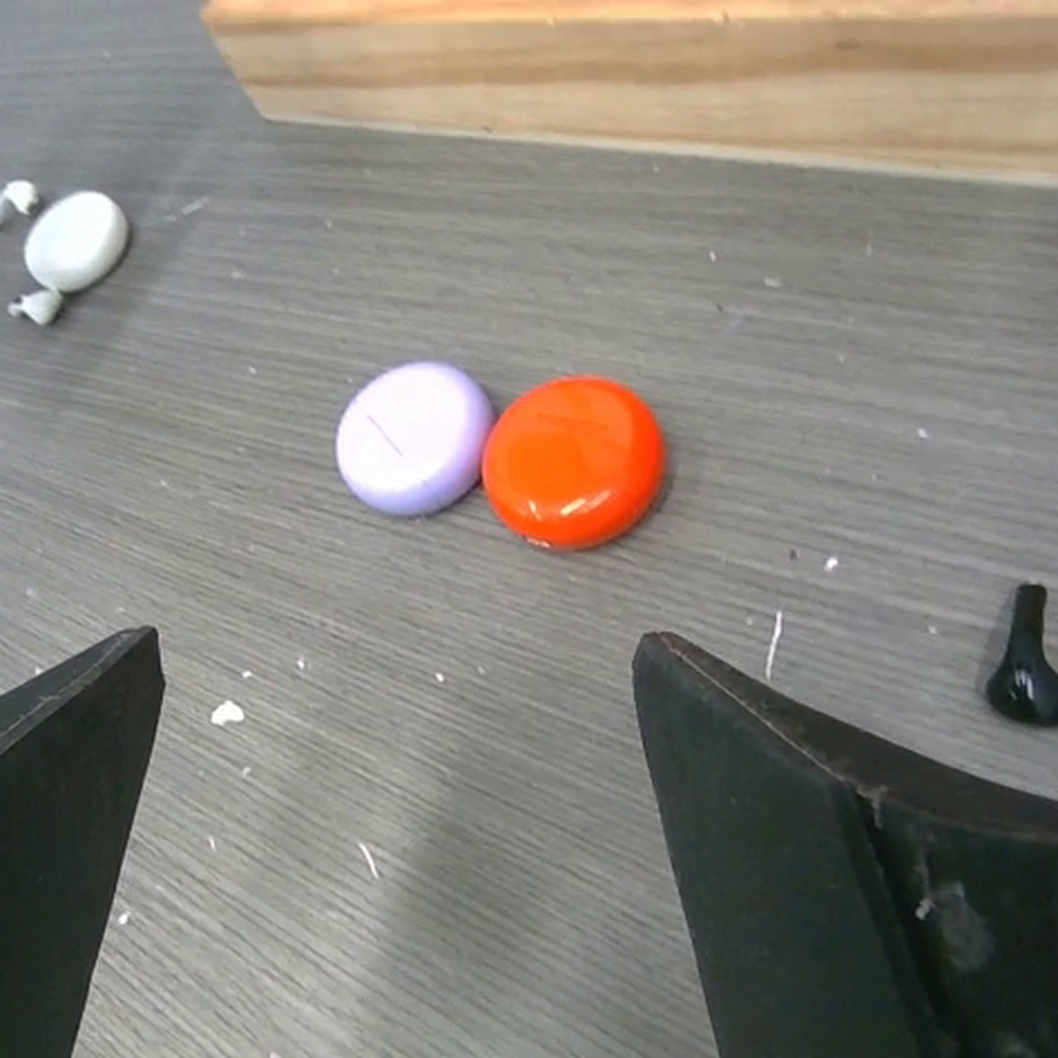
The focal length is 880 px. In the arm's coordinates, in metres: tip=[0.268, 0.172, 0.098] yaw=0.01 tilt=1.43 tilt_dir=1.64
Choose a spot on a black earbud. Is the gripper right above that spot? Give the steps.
Black earbud: pixel (1027, 690)
Where the gripper would land: (528, 782)
Error right in the picture ≈ 0.108 m
Error up in the picture ≈ 0.004 m
Picture right, in the arm's axes = (cos(yaw), sin(yaw)) = (cos(0.01), sin(0.01)) = (1.000, 0.010)
Picture up, in the arm's axes = (-sin(yaw), cos(yaw)) = (-0.010, 1.000)
Move = error right * picture right + error up * picture up = 0.108 * (1.000, 0.010) + 0.004 * (-0.010, 1.000) = (0.108, 0.005) m
Goal = tip + move = (0.268, 0.172) + (0.108, 0.005) = (0.376, 0.177) m
Distance to move = sqrt(0.108^2 + 0.005^2) = 0.108 m
Lined up (within 0.02 m)? 0.108 >= 0.02, so no
